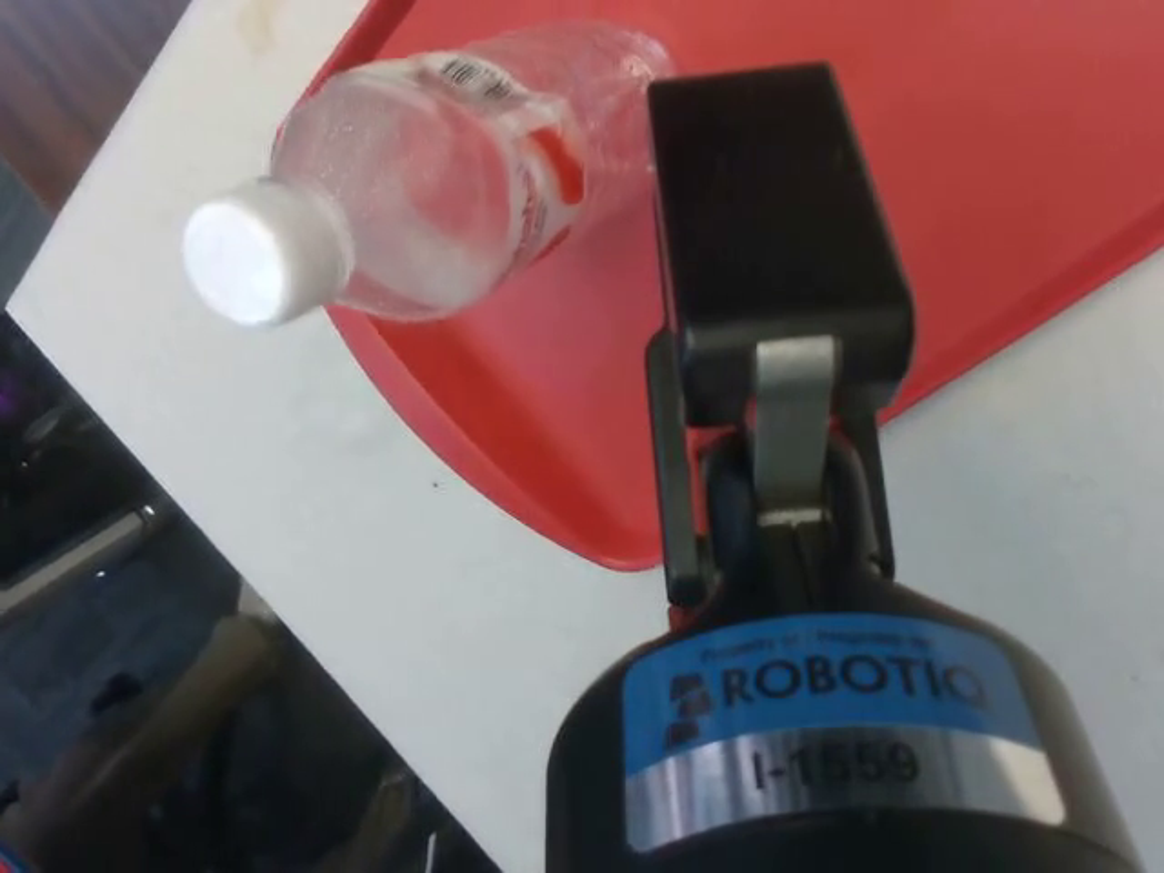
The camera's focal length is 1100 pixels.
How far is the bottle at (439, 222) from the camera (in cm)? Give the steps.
Real span ≈ 6.4 cm
Opposite edges: (407, 59), (457, 311)
Apparent span = sqrt((457 - 407)^2 + (311 - 59)^2) = 257 px
Distance from the camera = focal length * real span / apparent span = 1100 * 6.4 / 257 = 27.4 cm
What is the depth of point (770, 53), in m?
0.406
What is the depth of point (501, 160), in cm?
27.8
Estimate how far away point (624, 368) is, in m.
0.486
